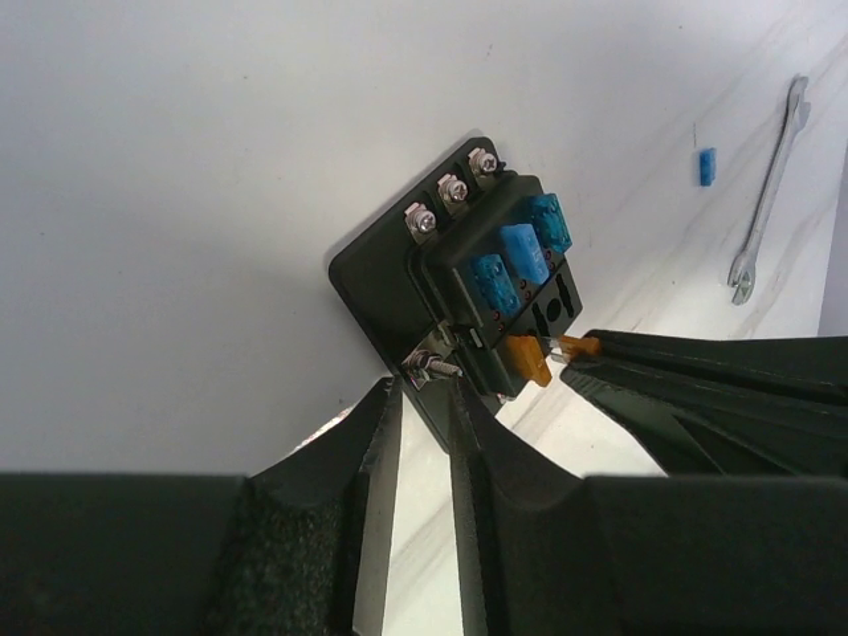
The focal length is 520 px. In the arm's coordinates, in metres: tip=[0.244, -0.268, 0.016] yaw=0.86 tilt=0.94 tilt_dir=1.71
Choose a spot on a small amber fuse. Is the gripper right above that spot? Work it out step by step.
Small amber fuse: pixel (525, 350)
Spot straight below the gripper: (402, 382)
Gap right in the picture ≈ 0.028 m
Gap up in the picture ≈ 0.008 m
Picture right, in the arm's axes = (cos(yaw), sin(yaw)) = (cos(0.86), sin(0.86)) = (0.652, 0.758)
Picture up, in the arm's axes = (-sin(yaw), cos(yaw)) = (-0.758, 0.652)
Move = gap right × picture right + gap up × picture up = 0.028 × (0.652, 0.758) + 0.008 × (-0.758, 0.652) = (0.012, 0.026) m
New position = tip + move = (0.244, -0.268) + (0.012, 0.026) = (0.256, -0.242) m
Distance to move = √(0.012² + 0.026²) = 0.029 m
Lined up (within 0.02 m)? 0.029 ≥ 0.02, so no
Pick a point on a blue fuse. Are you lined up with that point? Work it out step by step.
Blue fuse: pixel (520, 239)
Spot straight below the gripper: (402, 382)
Gap right in the picture ≈ 0.021 m
Gap up in the picture ≈ 0.041 m
Picture right, in the arm's axes = (cos(yaw), sin(yaw)) = (cos(0.86), sin(0.86)) = (0.652, 0.758)
Picture up, in the arm's axes = (-sin(yaw), cos(yaw)) = (-0.758, 0.652)
Move = gap right × picture right + gap up × picture up = 0.021 × (0.652, 0.758) + 0.041 × (-0.758, 0.652) = (-0.017, 0.043) m
New position = tip + move = (0.244, -0.268) + (-0.017, 0.043) = (0.227, -0.225) m
Distance to move = √((-0.017)² + 0.043²) = 0.046 m
Lined up (within 0.02 m)? 0.046 ≥ 0.02, so no
